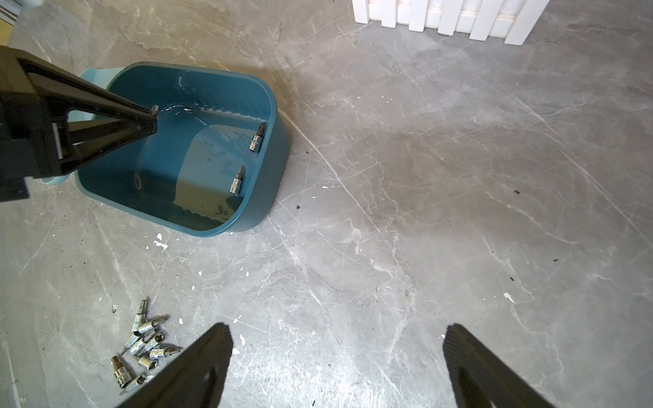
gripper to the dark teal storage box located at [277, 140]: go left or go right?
I'm going with left.
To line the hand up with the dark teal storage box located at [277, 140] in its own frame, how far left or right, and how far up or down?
Move 60 millimeters left and 35 millimeters up.
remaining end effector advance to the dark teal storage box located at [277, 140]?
Still 186 millimeters.
